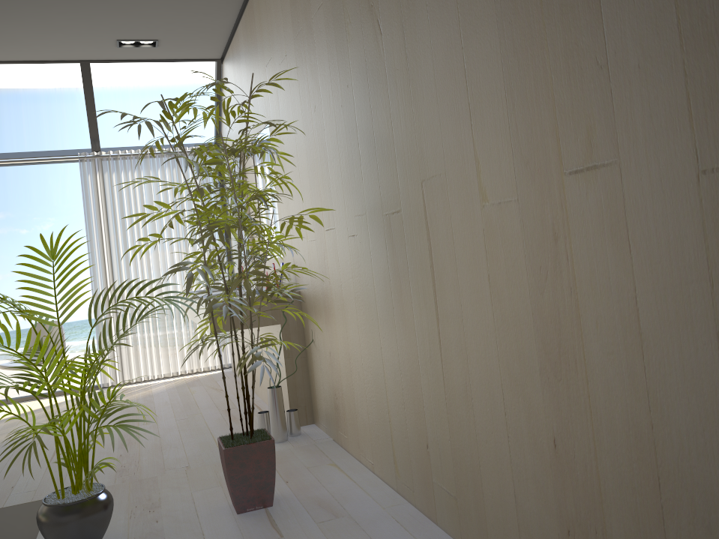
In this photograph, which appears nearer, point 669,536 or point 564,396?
point 669,536

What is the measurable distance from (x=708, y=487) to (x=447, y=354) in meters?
0.99

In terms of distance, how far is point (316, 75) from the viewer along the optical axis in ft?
10.2

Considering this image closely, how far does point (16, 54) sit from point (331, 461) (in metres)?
4.00

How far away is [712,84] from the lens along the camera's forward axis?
1.05m

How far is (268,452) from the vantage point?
2.65 m

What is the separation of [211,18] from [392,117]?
296 centimetres

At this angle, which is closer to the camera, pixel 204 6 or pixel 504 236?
pixel 504 236

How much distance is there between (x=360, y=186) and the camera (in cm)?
268

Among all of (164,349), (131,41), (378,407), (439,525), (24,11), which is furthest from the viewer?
(164,349)

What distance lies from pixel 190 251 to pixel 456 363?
4497 millimetres

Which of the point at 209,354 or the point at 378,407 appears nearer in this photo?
the point at 378,407

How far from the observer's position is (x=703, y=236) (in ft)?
3.66

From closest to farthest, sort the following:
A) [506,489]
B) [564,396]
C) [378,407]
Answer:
[564,396] → [506,489] → [378,407]

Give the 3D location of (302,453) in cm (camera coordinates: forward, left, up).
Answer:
(335, 28, -91)

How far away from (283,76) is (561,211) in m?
2.59

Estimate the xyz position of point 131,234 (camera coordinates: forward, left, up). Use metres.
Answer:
(5.95, 2.05, 0.32)

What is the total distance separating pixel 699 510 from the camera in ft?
3.95

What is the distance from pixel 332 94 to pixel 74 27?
2.69 meters

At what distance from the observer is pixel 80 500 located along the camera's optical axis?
236 centimetres

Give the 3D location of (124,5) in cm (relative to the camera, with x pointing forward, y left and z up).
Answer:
(430, 156, 175)

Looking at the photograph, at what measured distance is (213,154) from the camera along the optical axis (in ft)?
7.78

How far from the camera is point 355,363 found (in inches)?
119
